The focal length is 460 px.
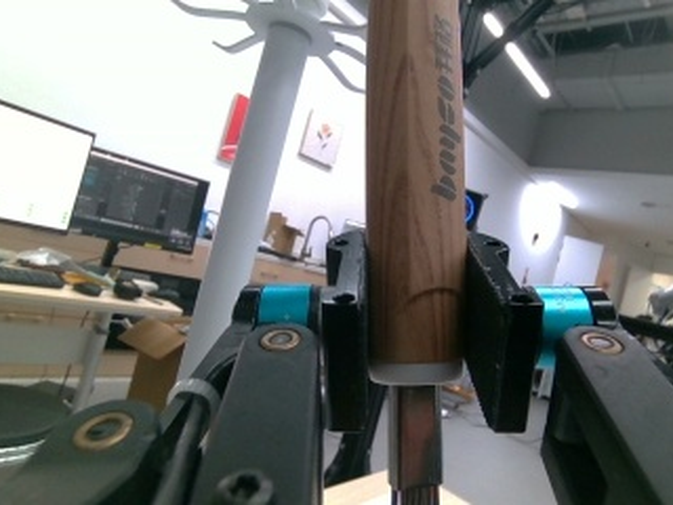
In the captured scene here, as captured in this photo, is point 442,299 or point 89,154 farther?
point 89,154

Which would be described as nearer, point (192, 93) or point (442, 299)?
point (442, 299)

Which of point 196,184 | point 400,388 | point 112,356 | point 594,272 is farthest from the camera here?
point 594,272

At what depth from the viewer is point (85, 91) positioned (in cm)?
262.4

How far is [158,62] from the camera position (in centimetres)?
283.5

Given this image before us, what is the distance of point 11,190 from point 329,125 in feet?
8.358

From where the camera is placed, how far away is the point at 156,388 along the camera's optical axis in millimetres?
1769

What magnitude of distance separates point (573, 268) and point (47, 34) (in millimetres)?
6114

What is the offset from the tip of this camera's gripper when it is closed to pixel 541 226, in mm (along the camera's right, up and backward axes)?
(2824, 372, -6001)

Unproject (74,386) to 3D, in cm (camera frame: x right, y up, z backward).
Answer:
(-116.2, -59.6, -211.7)

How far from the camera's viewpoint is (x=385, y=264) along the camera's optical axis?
3.67 inches

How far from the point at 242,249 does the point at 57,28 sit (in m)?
2.940

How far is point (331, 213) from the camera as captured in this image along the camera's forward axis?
12.642 ft

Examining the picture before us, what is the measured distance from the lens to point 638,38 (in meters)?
4.550

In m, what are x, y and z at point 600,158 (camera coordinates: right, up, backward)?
(3.308, 1.174, -5.458)

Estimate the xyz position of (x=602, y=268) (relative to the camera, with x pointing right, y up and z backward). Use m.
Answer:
(3.666, -0.217, -6.007)

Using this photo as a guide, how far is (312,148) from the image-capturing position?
3625mm

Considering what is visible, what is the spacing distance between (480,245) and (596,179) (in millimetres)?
6456

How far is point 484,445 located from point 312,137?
2538 mm

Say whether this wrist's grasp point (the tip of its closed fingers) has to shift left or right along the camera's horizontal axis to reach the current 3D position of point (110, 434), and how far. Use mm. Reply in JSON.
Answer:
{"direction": "left", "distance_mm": 45}

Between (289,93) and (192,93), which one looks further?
(192,93)

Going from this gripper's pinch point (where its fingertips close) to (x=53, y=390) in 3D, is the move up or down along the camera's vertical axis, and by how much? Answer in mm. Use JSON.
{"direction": "down", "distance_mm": 598}

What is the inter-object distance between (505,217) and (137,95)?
4607mm

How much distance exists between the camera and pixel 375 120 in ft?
0.323

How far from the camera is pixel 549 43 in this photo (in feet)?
16.697

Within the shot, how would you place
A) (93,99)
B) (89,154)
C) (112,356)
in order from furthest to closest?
(93,99), (112,356), (89,154)

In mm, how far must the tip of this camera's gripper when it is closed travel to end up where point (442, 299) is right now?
22
